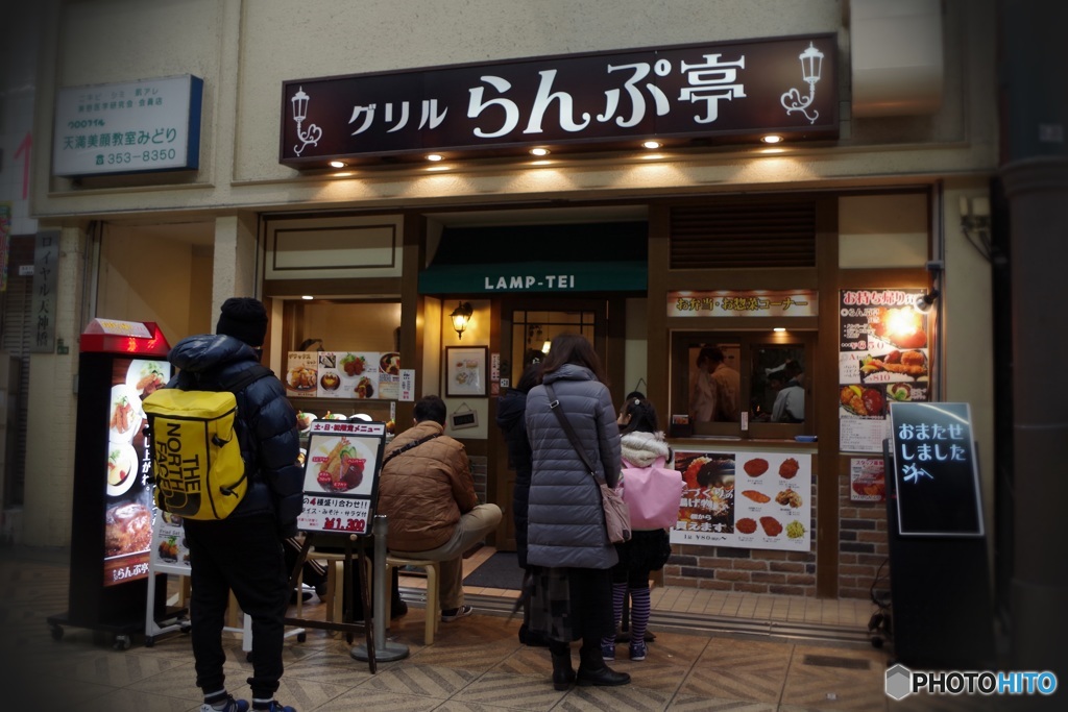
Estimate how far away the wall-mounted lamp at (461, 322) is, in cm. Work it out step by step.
Opposite edges: (469, 302), (456, 333)
True span ≈ 30.2 cm
Span in the image = √((469 - 456)² + (333 - 302)²) = 34 px
Focal length ≈ 870 px
Depth = focal length · true span / span in the image = 870 · 30.2 / 34 = 772.8 cm
